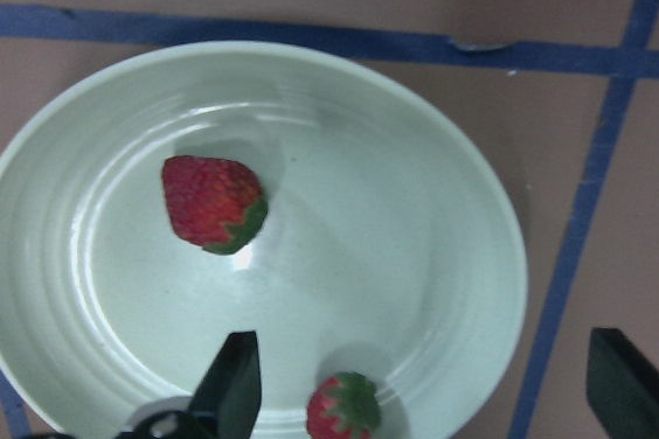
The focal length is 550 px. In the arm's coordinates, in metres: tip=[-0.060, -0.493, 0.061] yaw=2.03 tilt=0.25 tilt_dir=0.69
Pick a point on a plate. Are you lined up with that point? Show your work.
Plate: pixel (382, 271)
Spot straight below the gripper: (407, 244)
Gap right in the picture ≈ -0.009 m
Gap up in the picture ≈ -0.012 m
Picture right, in the arm's axes = (cos(yaw), sin(yaw)) = (cos(2.03), sin(2.03)) = (-0.443, 0.896)
Picture up, in the arm's axes = (-sin(yaw), cos(yaw)) = (-0.896, -0.443)
Move = gap right * picture right + gap up * picture up = -0.009 * (-0.443, 0.896) + (-0.012) * (-0.896, -0.443) = (0.015, -0.003) m
Goal = tip + move = (-0.060, -0.493) + (0.015, -0.003) = (-0.045, -0.496) m
Distance to move = sqrt(0.015^2 + (-0.003)^2) = 0.015 m
Lined up (within 0.02 m)? 0.015 < 0.02, so yes
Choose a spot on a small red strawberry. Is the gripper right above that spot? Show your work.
Small red strawberry: pixel (216, 204)
Spot straight below the gripper: (407, 244)
Gap right in the picture ≈ -0.064 m
Gap up in the picture ≈ 0.029 m
Picture right, in the arm's axes = (cos(yaw), sin(yaw)) = (cos(2.03), sin(2.03)) = (-0.443, 0.896)
Picture up, in the arm's axes = (-sin(yaw), cos(yaw)) = (-0.896, -0.443)
Move = gap right * picture right + gap up * picture up = -0.064 * (-0.443, 0.896) + 0.029 * (-0.896, -0.443) = (0.002, -0.070) m
Goal = tip + move = (-0.060, -0.493) + (0.002, -0.070) = (-0.058, -0.563) m
Distance to move = sqrt(0.002^2 + (-0.070)^2) = 0.070 m
Lined up (within 0.02 m)? 0.070 >= 0.02, so no
